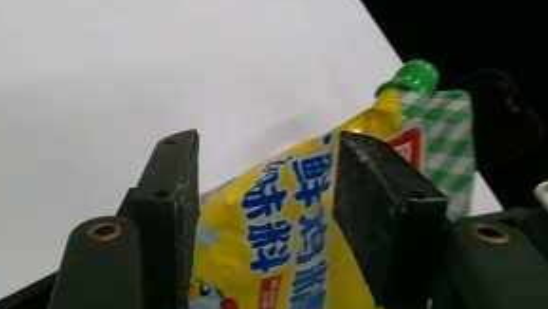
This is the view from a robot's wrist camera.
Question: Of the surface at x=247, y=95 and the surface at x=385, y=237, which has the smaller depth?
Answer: From the camera's viewpoint, the closer of the surface at x=247, y=95 and the surface at x=385, y=237 is the surface at x=385, y=237.

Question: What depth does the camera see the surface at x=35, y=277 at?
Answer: In camera coordinates, the surface at x=35, y=277 has a depth of 0.211 metres.

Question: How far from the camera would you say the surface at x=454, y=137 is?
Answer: The scene depth at the surface at x=454, y=137 is 0.140 metres.

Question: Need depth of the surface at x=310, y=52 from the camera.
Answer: In camera coordinates, the surface at x=310, y=52 has a depth of 0.488 metres.

